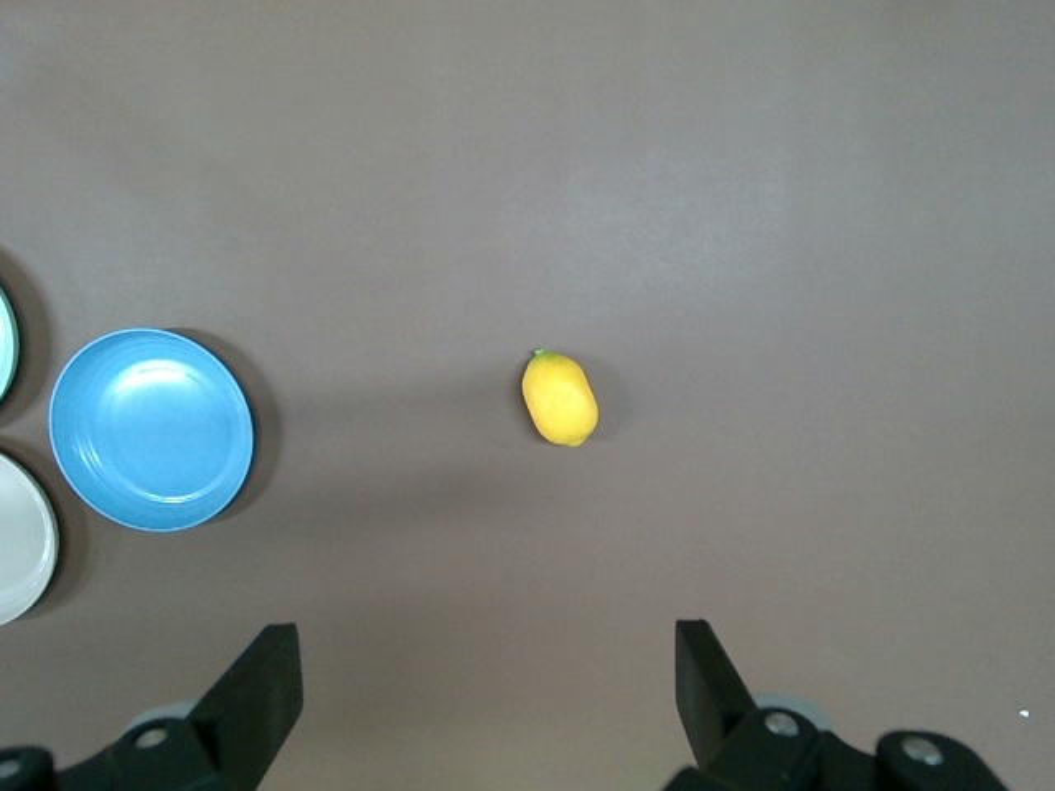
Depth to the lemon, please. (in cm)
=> It's roughly 55.2 centimetres from the lens.
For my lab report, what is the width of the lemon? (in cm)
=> Approximately 5.8 centimetres.
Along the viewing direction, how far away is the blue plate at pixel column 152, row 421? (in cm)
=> I'd say 60.8 centimetres.
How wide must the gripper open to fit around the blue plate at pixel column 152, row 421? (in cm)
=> I'd say 19.5 centimetres.
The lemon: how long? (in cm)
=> 9.0 centimetres, roughly.
